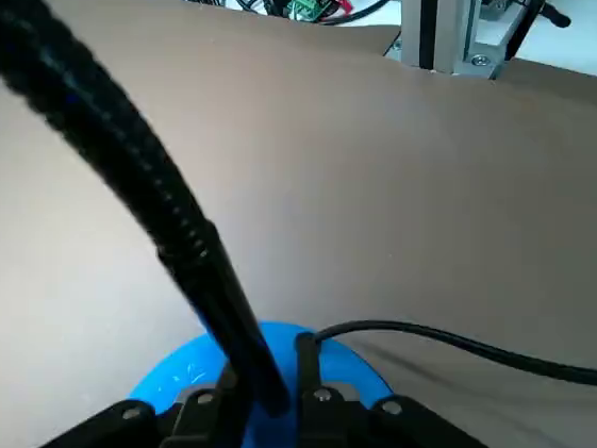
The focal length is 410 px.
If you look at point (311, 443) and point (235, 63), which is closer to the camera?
point (311, 443)

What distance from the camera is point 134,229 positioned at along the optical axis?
260mm

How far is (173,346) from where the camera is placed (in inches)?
8.29

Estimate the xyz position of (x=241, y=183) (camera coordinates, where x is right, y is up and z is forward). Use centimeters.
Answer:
(-3.7, 2.6, 26.3)

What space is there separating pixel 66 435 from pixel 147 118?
0.880 feet

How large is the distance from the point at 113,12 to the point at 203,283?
0.474 meters

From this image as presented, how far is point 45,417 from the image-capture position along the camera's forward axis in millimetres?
203

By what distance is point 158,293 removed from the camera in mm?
230

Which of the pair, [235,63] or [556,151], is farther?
[235,63]

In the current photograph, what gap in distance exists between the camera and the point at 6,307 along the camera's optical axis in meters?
0.246

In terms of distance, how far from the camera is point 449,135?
0.249 metres

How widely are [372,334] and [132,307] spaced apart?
0.131 m

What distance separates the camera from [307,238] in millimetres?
230

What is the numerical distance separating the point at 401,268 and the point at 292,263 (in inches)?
2.26

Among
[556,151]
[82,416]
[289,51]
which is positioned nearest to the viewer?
[82,416]

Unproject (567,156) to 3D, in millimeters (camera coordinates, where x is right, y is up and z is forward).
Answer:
(149, 37, 224)

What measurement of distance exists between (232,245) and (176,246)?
170 millimetres

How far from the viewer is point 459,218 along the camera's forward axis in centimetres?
21.7

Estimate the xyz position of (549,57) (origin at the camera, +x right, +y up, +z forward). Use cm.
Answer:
(17.2, 11.4, 27.7)

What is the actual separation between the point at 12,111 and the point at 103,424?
37.4 cm

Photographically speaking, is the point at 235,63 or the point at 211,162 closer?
the point at 211,162

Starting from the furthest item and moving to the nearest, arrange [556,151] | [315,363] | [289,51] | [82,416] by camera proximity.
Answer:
[289,51] → [556,151] → [82,416] → [315,363]

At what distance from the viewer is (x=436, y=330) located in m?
0.183
